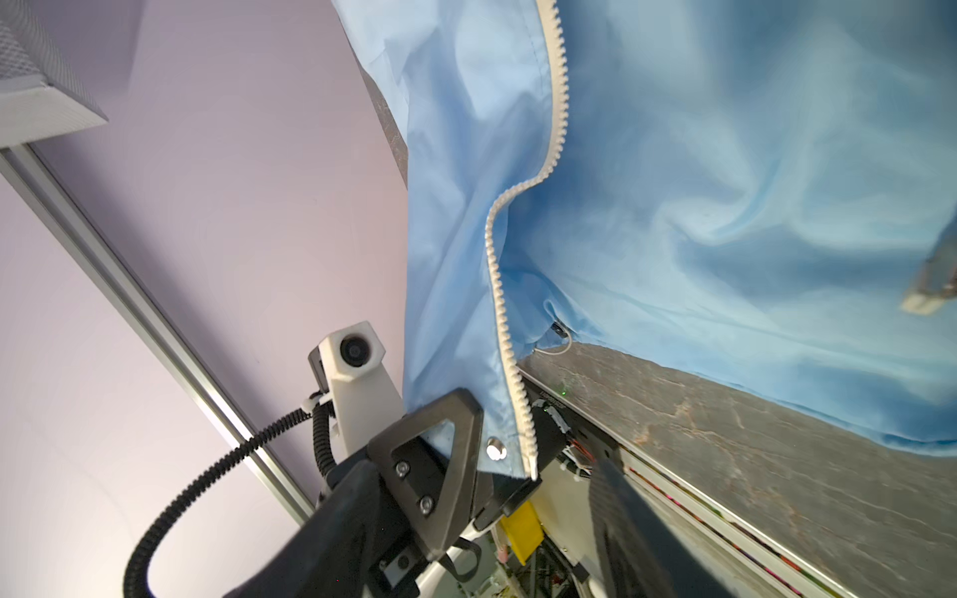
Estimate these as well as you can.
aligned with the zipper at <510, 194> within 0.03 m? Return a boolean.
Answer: false
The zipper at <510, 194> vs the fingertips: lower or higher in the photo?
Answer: higher
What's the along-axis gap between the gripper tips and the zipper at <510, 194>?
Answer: 0.082 m
